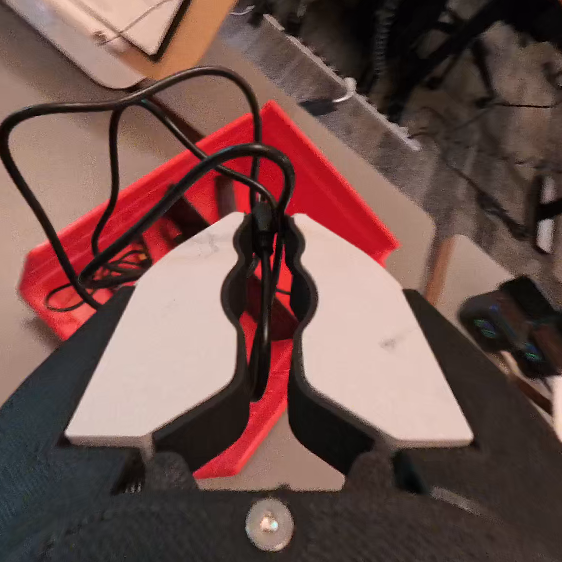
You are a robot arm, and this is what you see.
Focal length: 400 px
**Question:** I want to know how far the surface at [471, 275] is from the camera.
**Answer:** 62.4 centimetres.

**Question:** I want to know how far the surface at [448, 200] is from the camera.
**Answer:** 183.8 centimetres.

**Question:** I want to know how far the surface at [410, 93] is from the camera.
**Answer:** 186.4 centimetres.

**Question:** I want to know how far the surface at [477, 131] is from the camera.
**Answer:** 214.8 centimetres.

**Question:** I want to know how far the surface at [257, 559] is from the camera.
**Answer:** 5.0 centimetres.

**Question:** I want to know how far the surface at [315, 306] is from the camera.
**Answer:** 9.1 centimetres.

